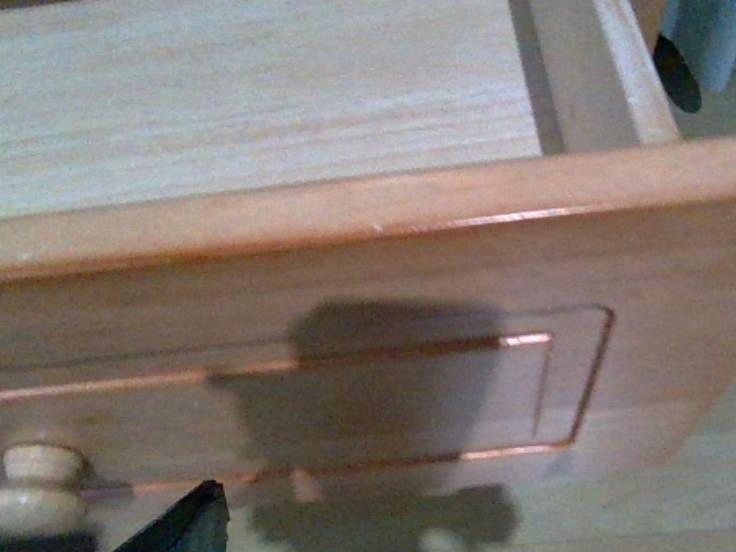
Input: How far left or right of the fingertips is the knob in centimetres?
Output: Left by 10.9 centimeters
